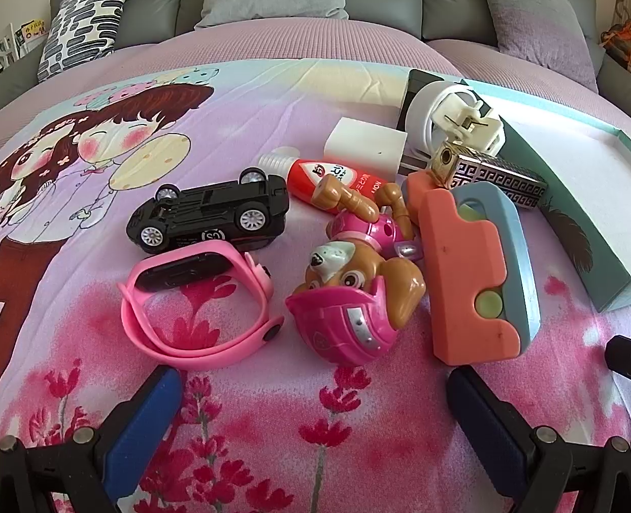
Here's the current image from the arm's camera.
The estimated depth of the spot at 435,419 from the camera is 3.6 in.
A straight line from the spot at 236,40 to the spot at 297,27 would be 5.6 in long.
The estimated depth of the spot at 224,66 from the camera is 12.8 in.
